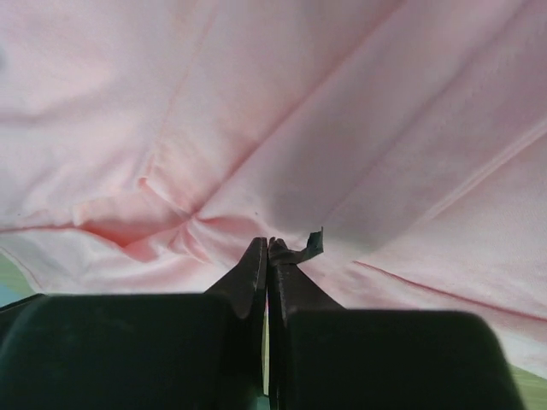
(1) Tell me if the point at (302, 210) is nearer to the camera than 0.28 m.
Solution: yes
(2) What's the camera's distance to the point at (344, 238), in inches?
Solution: That's 6.5 in.
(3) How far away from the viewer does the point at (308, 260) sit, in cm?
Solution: Its depth is about 18.6 cm.
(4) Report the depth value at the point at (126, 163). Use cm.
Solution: Roughly 19.0 cm.
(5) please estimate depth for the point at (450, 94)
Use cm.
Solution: It's roughly 10.2 cm from the lens.
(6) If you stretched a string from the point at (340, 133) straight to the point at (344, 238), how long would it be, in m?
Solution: Roughly 0.058 m in a straight line.
